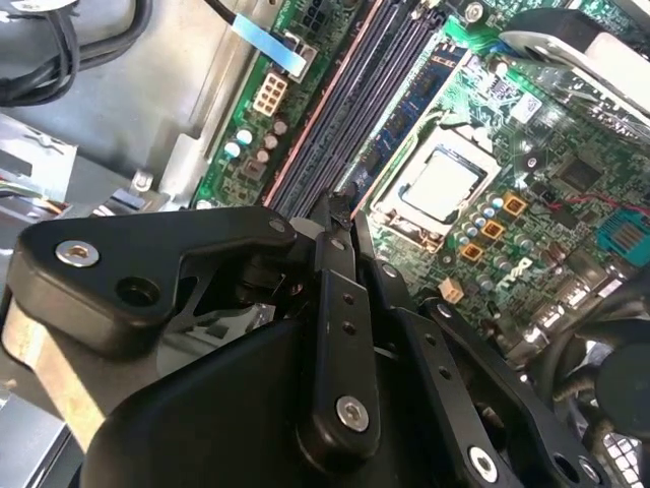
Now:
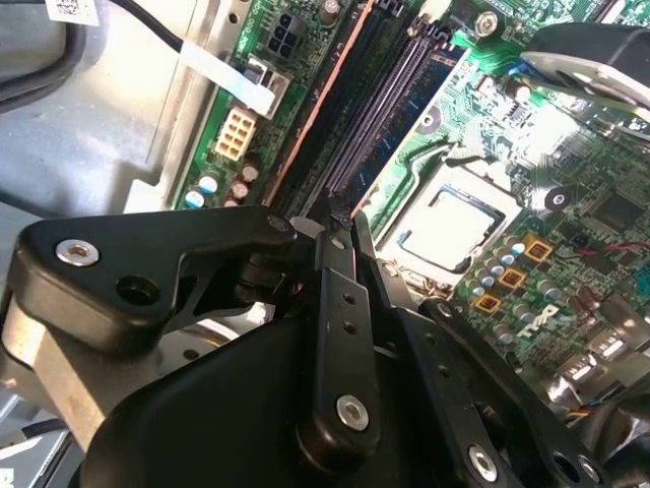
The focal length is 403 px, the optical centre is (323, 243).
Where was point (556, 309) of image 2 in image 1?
[530, 262]
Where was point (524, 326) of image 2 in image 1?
[503, 277]
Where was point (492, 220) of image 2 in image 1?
[476, 177]
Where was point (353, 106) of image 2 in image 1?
[366, 75]
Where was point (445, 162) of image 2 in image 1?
[439, 125]
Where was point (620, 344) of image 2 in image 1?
[583, 294]
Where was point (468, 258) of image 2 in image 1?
[456, 211]
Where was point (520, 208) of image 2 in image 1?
[500, 168]
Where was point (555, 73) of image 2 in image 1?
[524, 49]
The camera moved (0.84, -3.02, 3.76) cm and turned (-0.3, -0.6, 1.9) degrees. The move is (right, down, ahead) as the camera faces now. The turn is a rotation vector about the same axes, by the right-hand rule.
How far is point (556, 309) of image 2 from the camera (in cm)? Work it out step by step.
Match in image 1: (530, 262)
Lens distortion: small
Without the rotation = (530, 262) rotated by (0.3, 0.6, -1.9) degrees = (536, 253)
Parallax in y = 253 - 309 = -56 px
Pixels from centre = 253 - 243 = 10 px
Depth = (focal length * move down - pixels from centre * move ahead) / parallax = (403 * (-3.02) - 10 * 3.76) / (-56) = (-1217.06 - 37.6) / (-56) = -1254.66 / (-56) = 22.4 cm
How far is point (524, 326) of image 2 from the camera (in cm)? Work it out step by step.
Match in image 1: (503, 277)
Lens distortion: small
Without the rotation = (503, 277) rotated by (0.3, 0.6, -1.9) degrees = (509, 269)
Parallax in y = 269 - 326 = -57 px
Pixels from centre = 269 - 243 = 26 px
Depth = (focal length * move down - pixels from centre * move ahead) / parallax = (403 * (-3.02) - 26 * 3.76) / (-57) = (-1217.06 - 97.76) / (-57) = -1314.82 / (-57) = 23.1 cm
